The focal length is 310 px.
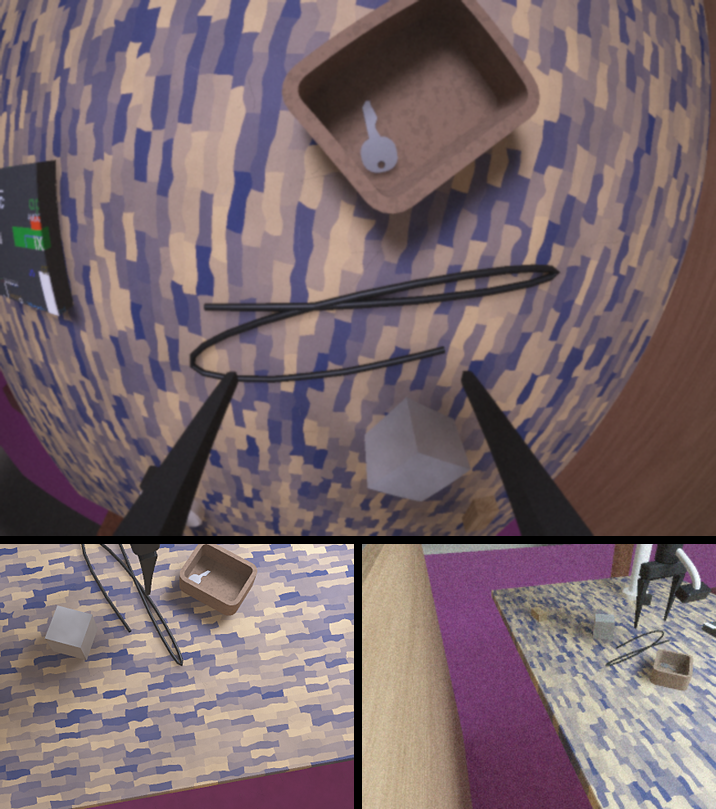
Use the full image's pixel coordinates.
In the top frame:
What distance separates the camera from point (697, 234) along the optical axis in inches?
10.96

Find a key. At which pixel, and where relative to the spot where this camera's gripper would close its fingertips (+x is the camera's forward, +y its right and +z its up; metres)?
(376, 146), offset (0.031, 0.012, 0.105)

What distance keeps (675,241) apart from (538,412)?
20.1cm

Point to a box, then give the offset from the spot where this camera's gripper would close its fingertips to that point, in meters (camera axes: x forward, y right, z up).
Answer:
(33, 238), offset (0.023, -0.234, 0.066)

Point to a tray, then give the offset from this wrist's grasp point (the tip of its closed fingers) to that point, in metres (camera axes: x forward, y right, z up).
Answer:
(412, 95), offset (0.025, 0.031, 0.132)

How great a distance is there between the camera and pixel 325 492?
0.261 m

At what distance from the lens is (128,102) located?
0.446ft

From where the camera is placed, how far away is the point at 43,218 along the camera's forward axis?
140 millimetres

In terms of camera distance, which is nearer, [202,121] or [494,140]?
[494,140]

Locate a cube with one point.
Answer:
(414,452)

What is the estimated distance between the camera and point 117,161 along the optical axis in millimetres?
148

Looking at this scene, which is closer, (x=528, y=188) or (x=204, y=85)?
(x=204, y=85)

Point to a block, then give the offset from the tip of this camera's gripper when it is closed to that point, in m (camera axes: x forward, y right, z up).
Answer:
(479, 514), offset (0.143, 0.142, -0.236)

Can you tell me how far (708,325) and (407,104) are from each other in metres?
0.520

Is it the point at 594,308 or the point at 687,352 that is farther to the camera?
the point at 687,352

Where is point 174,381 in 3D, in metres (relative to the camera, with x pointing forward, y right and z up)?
(0.206, -0.144, -0.089)

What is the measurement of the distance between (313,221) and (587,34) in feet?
0.721

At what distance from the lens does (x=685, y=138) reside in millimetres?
144

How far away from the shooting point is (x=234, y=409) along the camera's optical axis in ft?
0.707

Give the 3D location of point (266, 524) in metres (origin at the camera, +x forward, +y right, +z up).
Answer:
(0.296, -0.117, -0.328)

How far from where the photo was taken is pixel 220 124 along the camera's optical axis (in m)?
0.146

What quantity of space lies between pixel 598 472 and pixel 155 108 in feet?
2.541
